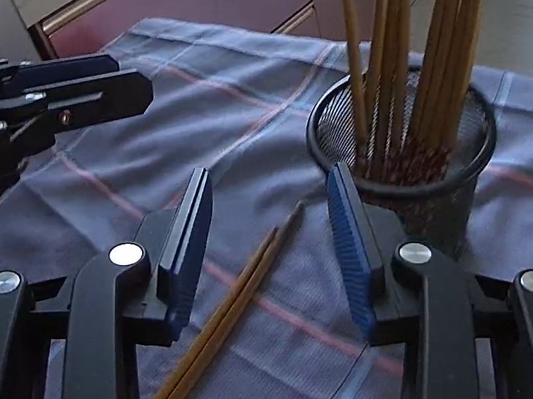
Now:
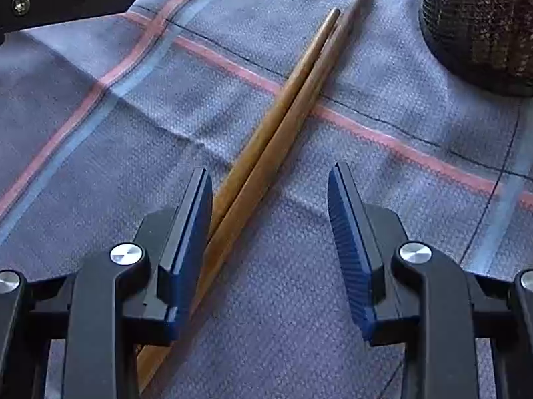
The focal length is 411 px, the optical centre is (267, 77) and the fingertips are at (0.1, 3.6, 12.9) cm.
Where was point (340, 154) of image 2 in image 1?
[266, 327]
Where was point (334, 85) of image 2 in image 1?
[268, 281]
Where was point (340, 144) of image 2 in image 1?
[268, 321]
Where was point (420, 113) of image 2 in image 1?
[320, 304]
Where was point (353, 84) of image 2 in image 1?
[281, 281]
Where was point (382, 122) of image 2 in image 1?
[295, 308]
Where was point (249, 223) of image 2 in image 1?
[210, 364]
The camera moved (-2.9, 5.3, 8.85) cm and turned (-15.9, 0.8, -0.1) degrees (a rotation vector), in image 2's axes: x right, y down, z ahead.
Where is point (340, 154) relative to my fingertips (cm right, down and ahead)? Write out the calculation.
Match in image 1: (266, 327)
Lens distortion: noticeable, but triangulation still works here
Without the rotation = (266, 327) rotated by (15.9, -0.8, 0.1) degrees = (260, 190)
Parallax in x = 260 - 340 = -80 px
Pixels from centre = 260 - 267 = -7 px
Depth = (focal length * move right - pixels from centre * move ahead) / parallax = (411 * (-2.9) - (-7) * 8.85) / (-80) = (-1191.9 - (-61.95)) / (-80) = -1129.95 / (-80) = 14.1 cm
Right of the camera = (x - centre x) * depth / focal length = (340 - 267) * 14.1 / 411 = 2.5 cm
Down from the camera = (y - centre y) * depth / focal length = (154 - 77) * 14.1 / 411 = 2.6 cm
From the fingertips = (right, down, depth) - fingertips = (2.5, 2.6, 14.1) - (0.1, 3.6, 12.9) = (2.4, -1.0, 1.2) cm
Between the fingers? maybe
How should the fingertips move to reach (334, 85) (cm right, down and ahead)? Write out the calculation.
Match in image 1: (268, 281)
Lens distortion: noticeable, but triangulation still works here
Without the rotation = (268, 281) rotated by (15.9, -0.8, 0.1) degrees = (262, 153)
Parallax in x = 262 - 334 = -72 px
Pixels from centre = 262 - 267 = -5 px
Depth = (focal length * move right - pixels from centre * move ahead) / parallax = (411 * (-2.9) - (-5) * 8.85) / (-72) = (-1191.9 - (-44.25)) / (-72) = -1147.65 / (-72) = 15.9 cm
Right of the camera = (x - centre x) * depth / focal length = (334 - 267) * 15.9 / 411 = 2.6 cm
Down from the camera = (y - centre y) * depth / focal length = (85 - 77) * 15.9 / 411 = 0.3 cm
From the fingertips = (right, down, depth) - fingertips = (2.6, 0.3, 15.9) - (0.1, 3.6, 12.9) = (2.5, -3.3, 3.0) cm
Between the fingers? no
